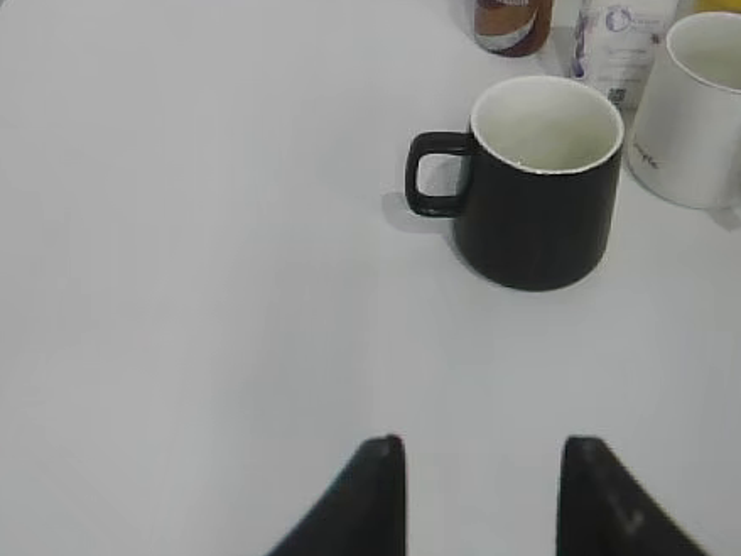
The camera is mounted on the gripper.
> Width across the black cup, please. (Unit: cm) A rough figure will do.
11 centimetres
